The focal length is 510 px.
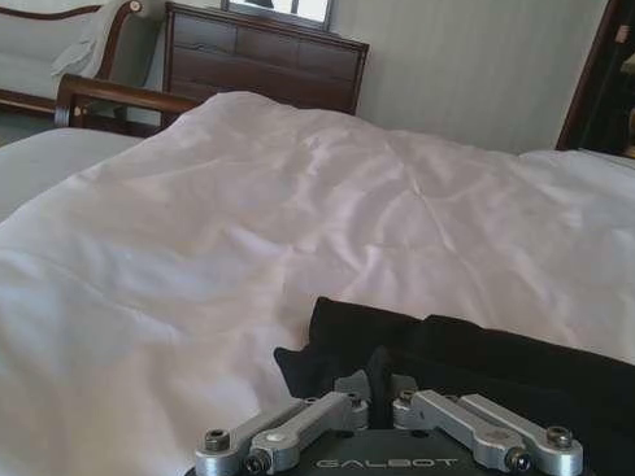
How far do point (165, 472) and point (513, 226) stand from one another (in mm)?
686

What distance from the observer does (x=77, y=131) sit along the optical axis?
1589 millimetres

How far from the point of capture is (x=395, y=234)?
66.2 centimetres

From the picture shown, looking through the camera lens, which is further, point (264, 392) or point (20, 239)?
point (20, 239)

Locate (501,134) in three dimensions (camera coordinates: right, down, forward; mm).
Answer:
(1346, -756, 3714)

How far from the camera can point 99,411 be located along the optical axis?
0.957 feet

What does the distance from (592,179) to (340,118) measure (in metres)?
0.754

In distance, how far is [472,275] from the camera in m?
0.565

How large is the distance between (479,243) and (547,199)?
1.529ft

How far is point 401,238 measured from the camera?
0.651m

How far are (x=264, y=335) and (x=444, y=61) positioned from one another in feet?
11.548

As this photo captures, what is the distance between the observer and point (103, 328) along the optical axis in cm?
35.5

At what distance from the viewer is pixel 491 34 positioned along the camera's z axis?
11.433ft

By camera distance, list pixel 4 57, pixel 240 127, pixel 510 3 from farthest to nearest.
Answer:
1. pixel 510 3
2. pixel 4 57
3. pixel 240 127

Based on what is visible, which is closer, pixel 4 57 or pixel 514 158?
pixel 514 158

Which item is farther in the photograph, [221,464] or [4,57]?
[4,57]

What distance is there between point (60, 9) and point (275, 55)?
4.827 ft

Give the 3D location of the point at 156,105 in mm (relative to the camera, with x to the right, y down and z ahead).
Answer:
(-510, -420, 1685)

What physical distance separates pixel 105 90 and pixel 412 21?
240.5 cm

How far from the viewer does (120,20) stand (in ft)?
8.986

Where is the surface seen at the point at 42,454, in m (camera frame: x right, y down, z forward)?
(-0.135, 0.107, 0.251)

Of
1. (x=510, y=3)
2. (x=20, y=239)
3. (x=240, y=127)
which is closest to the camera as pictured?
(x=20, y=239)

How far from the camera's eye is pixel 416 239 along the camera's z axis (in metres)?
0.655
